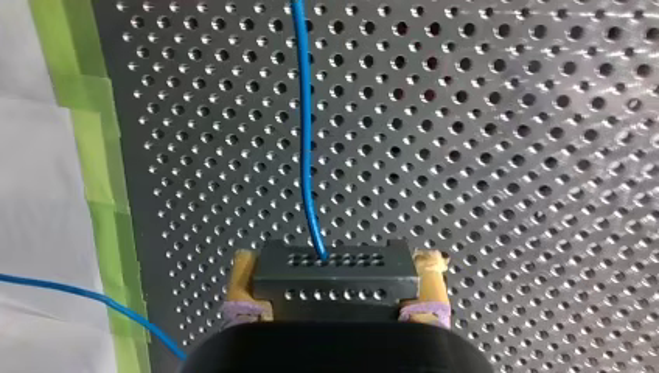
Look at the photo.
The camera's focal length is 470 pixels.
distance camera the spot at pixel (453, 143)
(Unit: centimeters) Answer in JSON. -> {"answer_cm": 30.0}
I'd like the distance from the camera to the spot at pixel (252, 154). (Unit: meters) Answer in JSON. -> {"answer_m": 0.338}
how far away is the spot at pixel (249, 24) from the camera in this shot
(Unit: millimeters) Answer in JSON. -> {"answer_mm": 301}
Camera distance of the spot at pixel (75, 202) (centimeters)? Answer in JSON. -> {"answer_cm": 39.3}
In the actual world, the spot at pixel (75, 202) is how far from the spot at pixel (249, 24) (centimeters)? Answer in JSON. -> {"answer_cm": 21.9}
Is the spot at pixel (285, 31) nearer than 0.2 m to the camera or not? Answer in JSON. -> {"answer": false}
